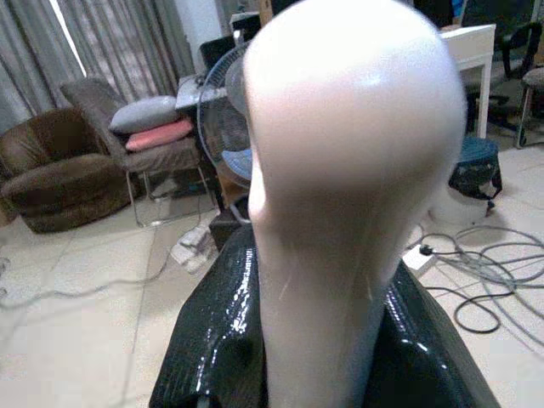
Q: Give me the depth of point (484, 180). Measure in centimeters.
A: 112.0 cm.
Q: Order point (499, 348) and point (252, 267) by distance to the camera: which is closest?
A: Point (252, 267).
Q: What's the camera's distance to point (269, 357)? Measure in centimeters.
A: 6.1 cm.
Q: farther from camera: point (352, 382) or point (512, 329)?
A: Point (512, 329).
